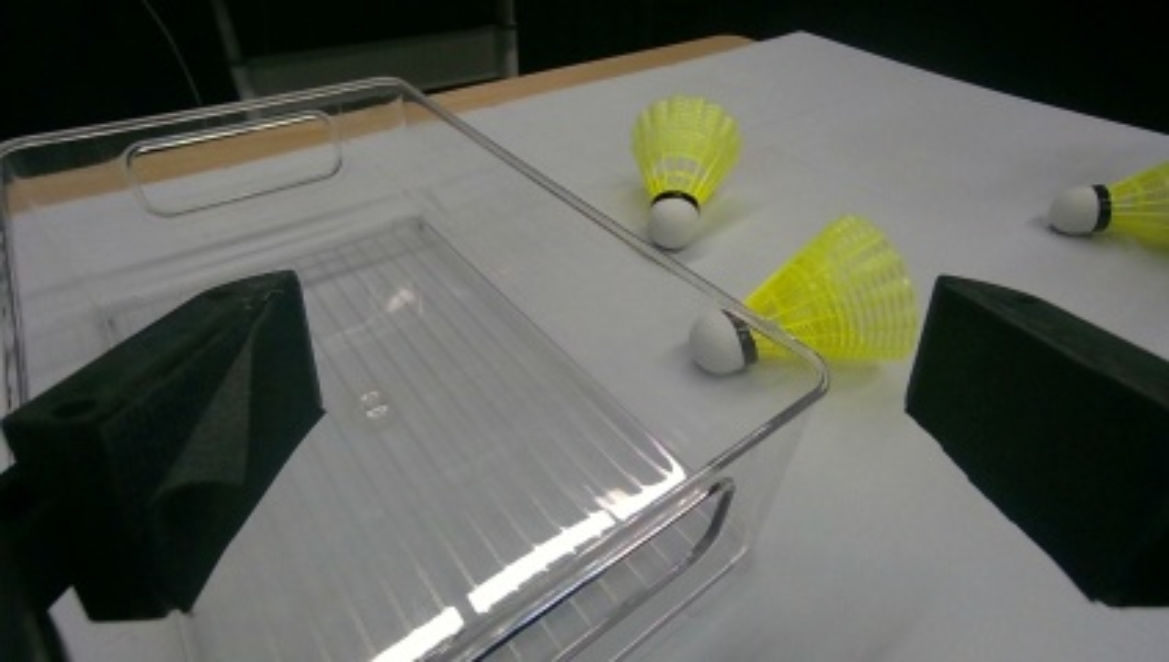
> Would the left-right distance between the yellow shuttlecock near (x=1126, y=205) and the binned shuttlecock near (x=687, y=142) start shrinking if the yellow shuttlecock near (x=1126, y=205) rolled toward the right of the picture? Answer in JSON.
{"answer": "no"}
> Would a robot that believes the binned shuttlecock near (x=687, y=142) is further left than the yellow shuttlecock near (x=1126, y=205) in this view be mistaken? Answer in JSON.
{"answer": "no"}
